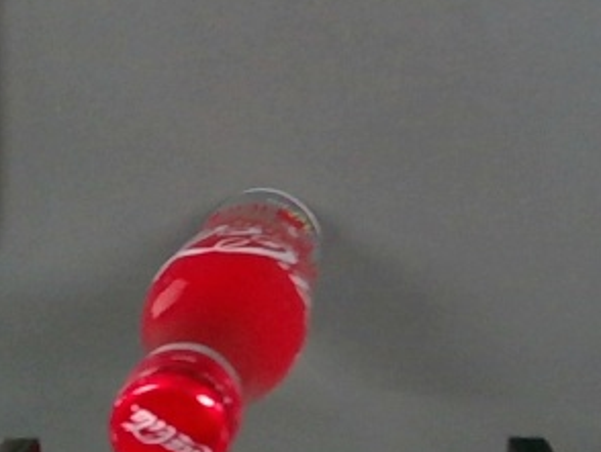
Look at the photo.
distance the point at (219, 418) and the point at (334, 115)
Report lengths in cm. Digits only. 18.5
How far apart, point to point, are the point at (17, 350) and the point at (160, 375), in cm? Digits only. 20.5
depth of the point at (17, 350)
Report lengths in cm. Digits only. 37.3
